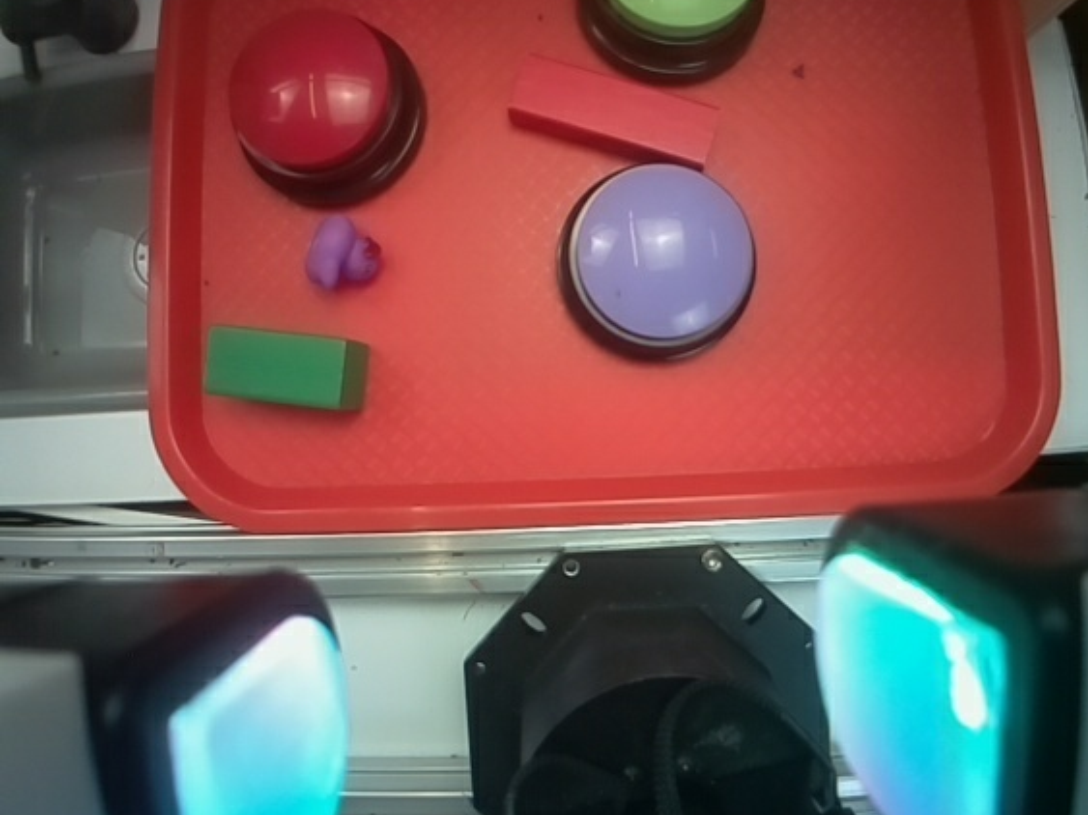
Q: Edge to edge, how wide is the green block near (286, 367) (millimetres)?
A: 29 millimetres
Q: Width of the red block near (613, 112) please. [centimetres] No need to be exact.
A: 3 centimetres
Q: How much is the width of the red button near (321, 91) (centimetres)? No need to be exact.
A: 7 centimetres
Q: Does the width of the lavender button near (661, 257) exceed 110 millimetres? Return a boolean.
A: false
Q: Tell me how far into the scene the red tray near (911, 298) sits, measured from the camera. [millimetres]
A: 287 millimetres
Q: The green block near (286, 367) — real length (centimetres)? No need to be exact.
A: 7 centimetres
